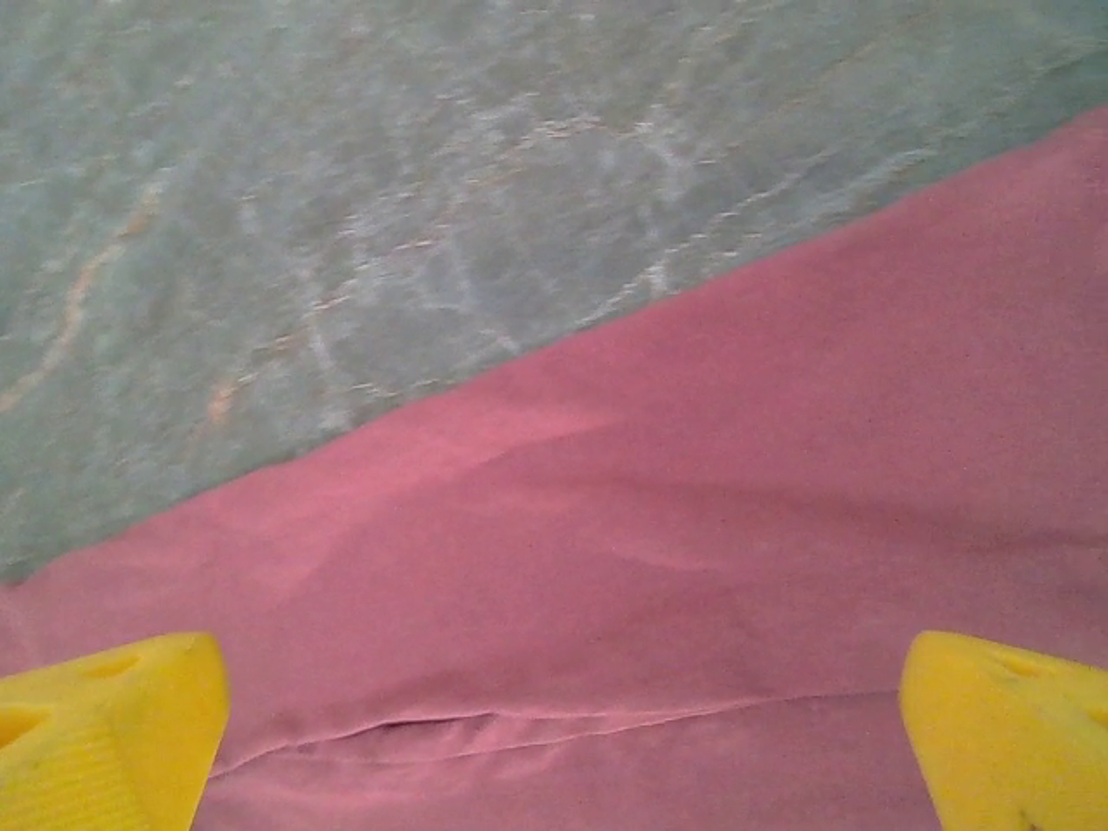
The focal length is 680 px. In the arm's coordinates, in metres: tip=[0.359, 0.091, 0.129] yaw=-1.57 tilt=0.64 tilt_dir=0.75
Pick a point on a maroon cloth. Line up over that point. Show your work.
Maroon cloth: pixel (727, 521)
Going straight down, the gripper lands at: (740, 534)
Error right in the picture ≈ -0.003 m
Error up in the picture ≈ 0.003 m
Picture right, in the arm's axes = (cos(yaw), sin(yaw)) = (cos(-1.57), sin(-1.57)) = (0.001, -1.000)
Picture up, in the arm's axes = (-sin(yaw), cos(yaw)) = (1.000, 0.001)
Move = error right * picture right + error up * picture up = -0.003 * (0.001, -1.000) + 0.003 * (1.000, 0.001) = (0.003, 0.003) m
Target = tip + move = (0.359, 0.091) + (0.003, 0.003) = (0.362, 0.094) m
Length of the move = sqrt(0.003^2 + 0.003^2) = 0.004 m
Lined up to begin with (within 0.02 m)? 0.004 < 0.02, so yes
